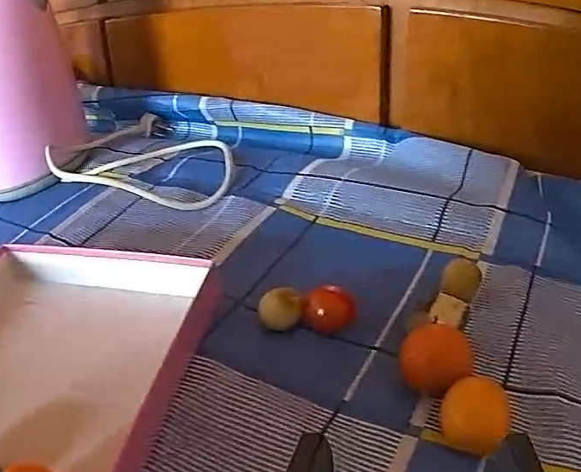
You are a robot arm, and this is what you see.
Prompt: Compare the depth of point (x=341, y=457) and point (x=286, y=276). Which is farther? Reply in plain English.
Response: Of point (x=341, y=457) and point (x=286, y=276), the more distant from the viewpoint is point (x=286, y=276).

Prompt: how about point (x=79, y=359), is it farther than 10 cm from the camera
Answer yes or no.
Response: yes

Prompt: What's the depth to point (x=358, y=60)? Reply in plain English.
Response: In camera coordinates, point (x=358, y=60) has a depth of 50.1 cm.

Prompt: Which is the more distant of point (x=13, y=248) and point (x=270, y=152)? Reply in plain English.
Response: Of point (x=13, y=248) and point (x=270, y=152), the one with the larger depth is point (x=270, y=152).

Prompt: How long would a straight line from point (x=341, y=457) to point (x=270, y=152) be? Reply in plain English.
Response: distance from point (x=341, y=457) to point (x=270, y=152) is roughly 33.9 cm

Prompt: Report the depth value at point (x=198, y=363). Reply in plain English.
Response: Relative to the camera, point (x=198, y=363) sits at a depth of 29.8 cm.

Prompt: how far point (x=358, y=60) from point (x=13, y=248)
Reply in plain English.
Response: In the real scene, point (x=358, y=60) and point (x=13, y=248) are separated by 35.2 cm, point to point.

